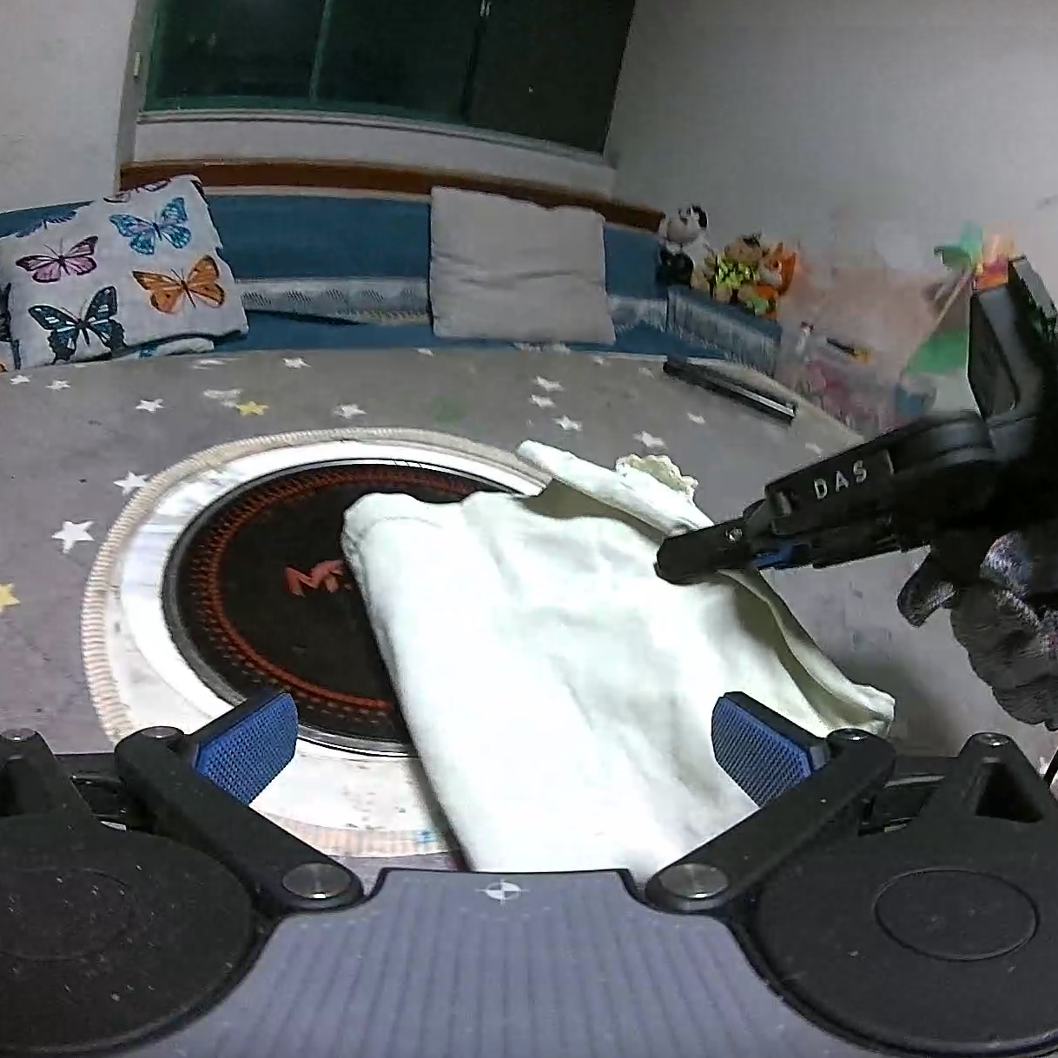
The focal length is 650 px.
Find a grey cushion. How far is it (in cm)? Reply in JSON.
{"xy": [519, 263], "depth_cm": 180.7}
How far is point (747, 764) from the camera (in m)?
0.116
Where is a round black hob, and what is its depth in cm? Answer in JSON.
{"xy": [274, 598], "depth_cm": 29.7}
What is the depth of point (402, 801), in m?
0.215
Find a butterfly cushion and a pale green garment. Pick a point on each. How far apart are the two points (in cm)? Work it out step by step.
Butterfly cushion: pixel (118, 272), depth ≈ 123.3 cm
Pale green garment: pixel (562, 641), depth ≈ 24.9 cm
Gap across the image ≈ 115.4 cm
Depth gap = 123.3 − 24.9 = 98.4 cm
Straight-line distance = √(gap across the image² + depth gap²) = √(115.4² + 98.4²) = 151.7 cm
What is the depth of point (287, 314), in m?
1.677
